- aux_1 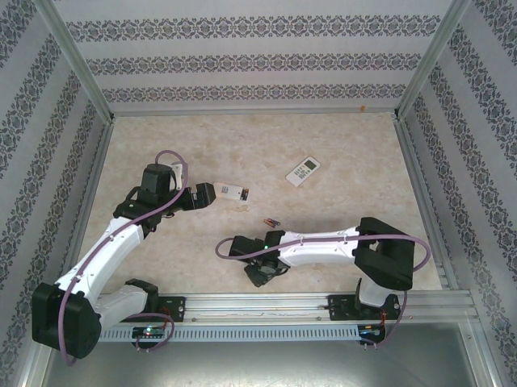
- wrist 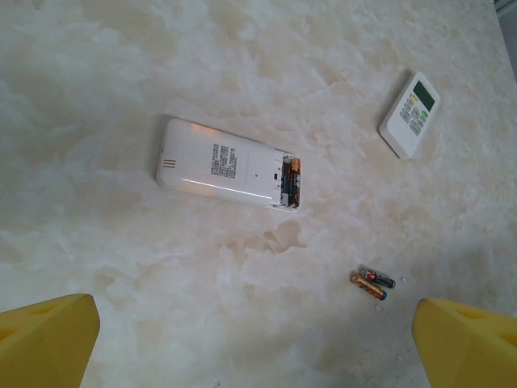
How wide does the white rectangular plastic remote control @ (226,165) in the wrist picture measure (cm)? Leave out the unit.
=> 5.4
